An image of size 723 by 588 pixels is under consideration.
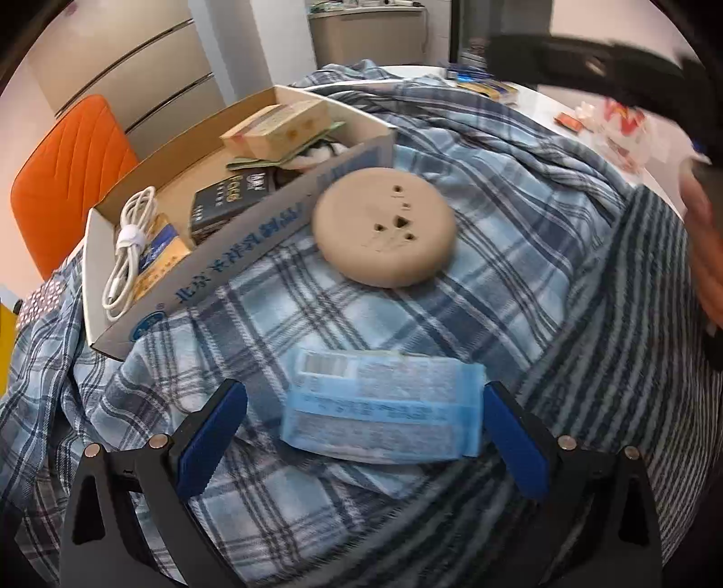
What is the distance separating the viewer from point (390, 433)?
0.310 ft

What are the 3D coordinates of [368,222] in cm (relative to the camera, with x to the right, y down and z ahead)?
(0.5, -4.3, 14.5)

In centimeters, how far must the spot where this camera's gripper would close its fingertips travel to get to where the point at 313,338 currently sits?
3.0

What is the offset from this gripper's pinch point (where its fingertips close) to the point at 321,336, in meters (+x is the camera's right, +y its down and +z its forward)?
(-0.019, -0.017, 0.009)

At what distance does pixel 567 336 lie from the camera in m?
0.10

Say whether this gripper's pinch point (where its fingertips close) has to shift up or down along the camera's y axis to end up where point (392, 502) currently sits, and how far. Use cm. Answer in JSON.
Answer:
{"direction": "down", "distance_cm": 5.2}

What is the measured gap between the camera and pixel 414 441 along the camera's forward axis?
0.09 meters

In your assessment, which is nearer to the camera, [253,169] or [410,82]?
[253,169]

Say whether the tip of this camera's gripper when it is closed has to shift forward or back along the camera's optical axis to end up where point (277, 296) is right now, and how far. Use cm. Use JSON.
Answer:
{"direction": "forward", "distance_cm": 2.0}

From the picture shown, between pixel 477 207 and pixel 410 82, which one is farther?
pixel 410 82

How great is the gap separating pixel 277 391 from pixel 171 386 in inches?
2.27

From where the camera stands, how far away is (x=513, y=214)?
0.16 metres

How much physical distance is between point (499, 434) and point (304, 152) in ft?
0.67

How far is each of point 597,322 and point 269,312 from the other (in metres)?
0.17

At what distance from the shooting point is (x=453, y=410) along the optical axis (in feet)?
0.31

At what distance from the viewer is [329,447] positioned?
3.75 inches

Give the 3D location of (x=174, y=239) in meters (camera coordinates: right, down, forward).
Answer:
(-0.127, -0.043, 0.155)

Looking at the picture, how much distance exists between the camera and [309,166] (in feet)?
0.58

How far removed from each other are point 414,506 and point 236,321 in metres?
0.13

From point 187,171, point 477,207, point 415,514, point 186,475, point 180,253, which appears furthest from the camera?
point 187,171

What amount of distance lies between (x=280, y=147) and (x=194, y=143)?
0.15m

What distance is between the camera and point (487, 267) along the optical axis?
0.482ft

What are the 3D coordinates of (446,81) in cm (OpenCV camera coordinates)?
(13.0, -33.3, 30.7)

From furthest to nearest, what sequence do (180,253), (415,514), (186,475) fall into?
1. (180,253)
2. (415,514)
3. (186,475)

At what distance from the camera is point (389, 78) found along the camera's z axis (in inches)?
10.86

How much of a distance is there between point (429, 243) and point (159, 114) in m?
0.99

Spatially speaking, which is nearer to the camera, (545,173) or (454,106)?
(545,173)
